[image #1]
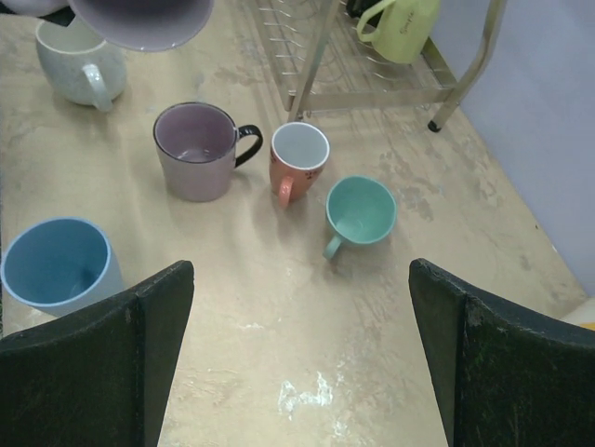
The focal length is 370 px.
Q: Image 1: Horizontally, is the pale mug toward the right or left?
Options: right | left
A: left
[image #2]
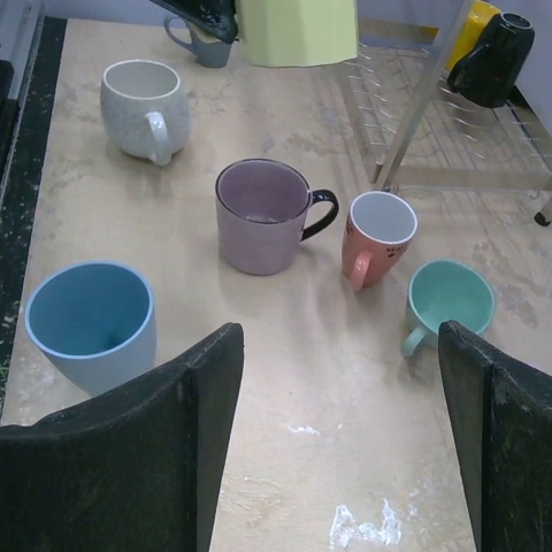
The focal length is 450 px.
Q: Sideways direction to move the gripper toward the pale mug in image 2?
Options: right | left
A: left
